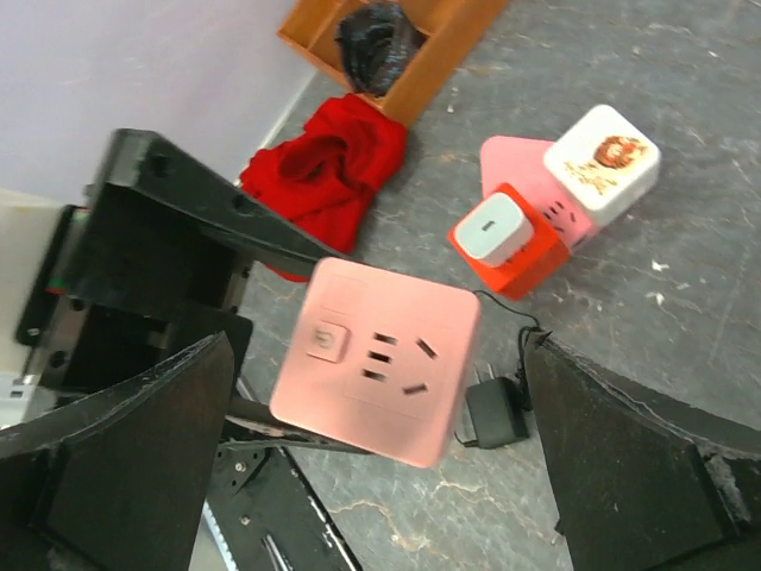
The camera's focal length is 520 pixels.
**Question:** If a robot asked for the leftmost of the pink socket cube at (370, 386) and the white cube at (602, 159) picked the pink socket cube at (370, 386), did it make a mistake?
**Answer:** no

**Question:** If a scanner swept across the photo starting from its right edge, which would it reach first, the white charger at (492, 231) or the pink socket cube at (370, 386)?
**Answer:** the white charger

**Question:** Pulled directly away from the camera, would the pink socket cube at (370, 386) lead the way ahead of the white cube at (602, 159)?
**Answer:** no

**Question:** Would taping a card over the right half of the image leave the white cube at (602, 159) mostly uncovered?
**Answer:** no

